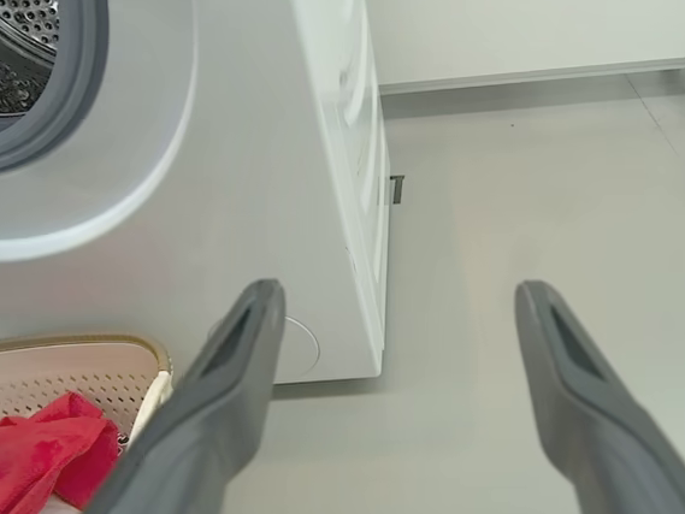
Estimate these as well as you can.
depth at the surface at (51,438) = 0.458 meters.
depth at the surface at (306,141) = 0.440 meters.
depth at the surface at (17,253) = 0.511 meters.
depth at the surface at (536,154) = 0.942 meters.
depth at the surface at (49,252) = 0.505 meters.
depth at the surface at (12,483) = 0.435 meters.
